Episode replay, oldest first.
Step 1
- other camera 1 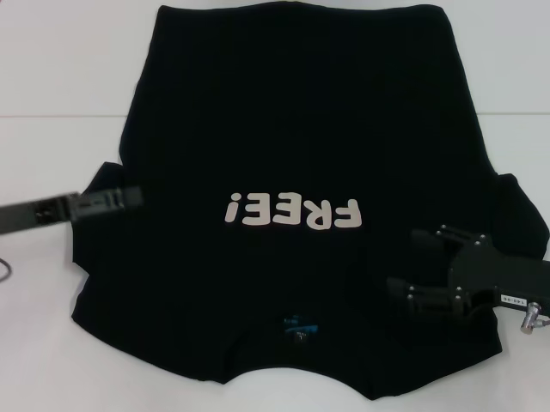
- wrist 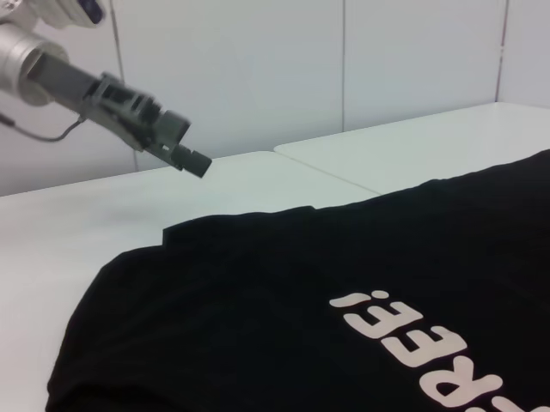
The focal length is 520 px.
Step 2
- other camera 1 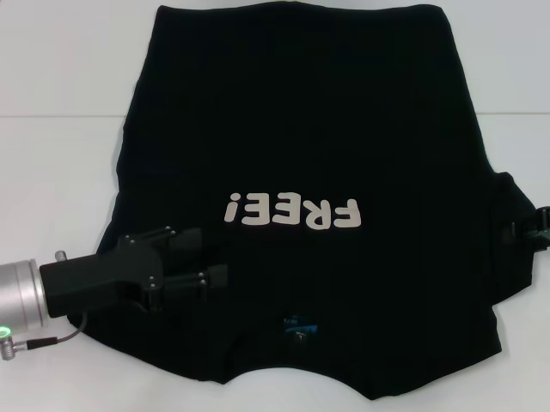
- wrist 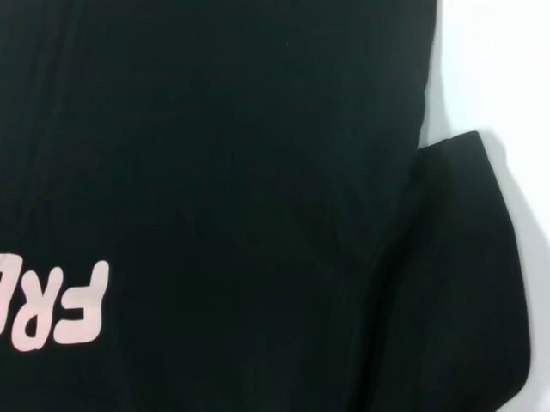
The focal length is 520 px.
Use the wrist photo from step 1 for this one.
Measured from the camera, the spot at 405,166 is 30.2 in away.
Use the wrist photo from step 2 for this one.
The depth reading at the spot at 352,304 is 9.4 in.
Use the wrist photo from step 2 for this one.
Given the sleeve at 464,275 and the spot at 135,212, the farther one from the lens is the spot at 135,212.
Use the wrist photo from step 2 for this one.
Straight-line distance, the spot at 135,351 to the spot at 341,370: 4.6 in.
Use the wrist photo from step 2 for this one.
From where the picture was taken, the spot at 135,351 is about 11.1 in away.
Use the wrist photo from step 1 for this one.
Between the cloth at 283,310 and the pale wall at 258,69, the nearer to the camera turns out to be the cloth.
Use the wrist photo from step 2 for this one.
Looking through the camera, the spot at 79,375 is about 11.5 in away.
